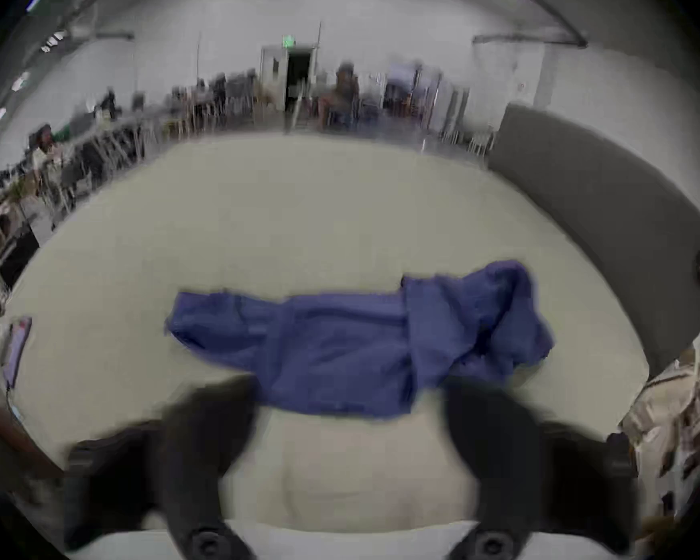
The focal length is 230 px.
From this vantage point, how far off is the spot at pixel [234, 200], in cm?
45.6cm.
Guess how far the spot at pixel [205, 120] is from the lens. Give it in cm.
325.8cm.
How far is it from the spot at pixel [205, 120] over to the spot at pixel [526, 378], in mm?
5540mm.
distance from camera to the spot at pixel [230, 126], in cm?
332.7cm.
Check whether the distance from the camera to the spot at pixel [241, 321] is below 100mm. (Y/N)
N.
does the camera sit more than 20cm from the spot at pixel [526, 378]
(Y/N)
Y.
